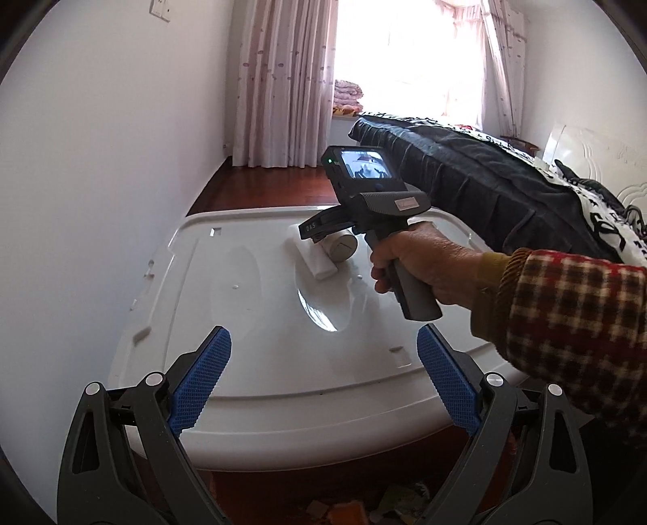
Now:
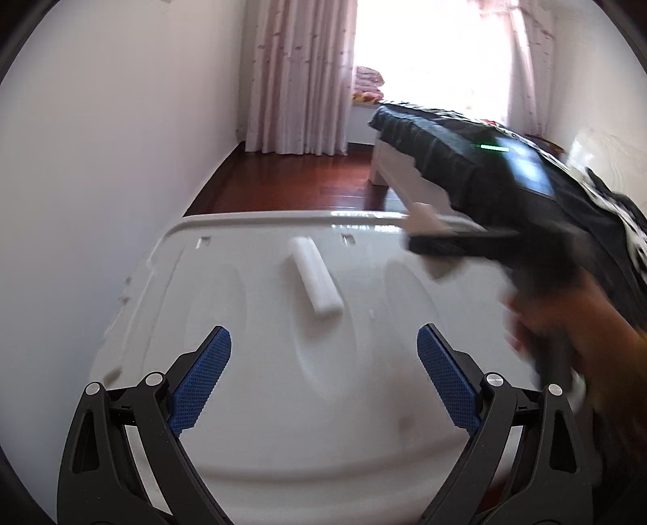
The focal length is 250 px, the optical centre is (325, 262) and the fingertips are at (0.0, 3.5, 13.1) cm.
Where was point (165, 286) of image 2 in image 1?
[186, 268]
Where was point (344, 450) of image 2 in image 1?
[346, 373]
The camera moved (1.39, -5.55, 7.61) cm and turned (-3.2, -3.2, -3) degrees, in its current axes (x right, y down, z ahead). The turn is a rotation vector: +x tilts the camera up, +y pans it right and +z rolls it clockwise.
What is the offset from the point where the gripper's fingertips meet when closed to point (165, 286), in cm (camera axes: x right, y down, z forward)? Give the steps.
Match in image 1: (186, 268)
Lens distortion: too large to triangulate
Depth by eye ≈ 27.4 cm
Right of the camera ≈ -20.6 cm
Down from the camera ≈ 3.1 cm
From the fingertips = (right, down, depth) - fingertips = (-20.6, 3.1, 27.4) - (0.0, 3.5, 13.1) = (-20.6, -0.4, 14.3) cm
Would the fingertips close on that exact spot? no
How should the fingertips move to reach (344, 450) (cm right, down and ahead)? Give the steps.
Match in image 1: (346, 373)
Lens distortion: too large to triangulate
Depth by eye ≈ 16.2 cm
Right of the camera ≈ 1.5 cm
Down from the camera ≈ 15.5 cm
From the fingertips = (right, down, depth) - fingertips = (1.5, 15.5, 16.2) - (0.0, 3.5, 13.1) = (1.5, 12.0, 3.1) cm
Would the fingertips close on that exact spot? no
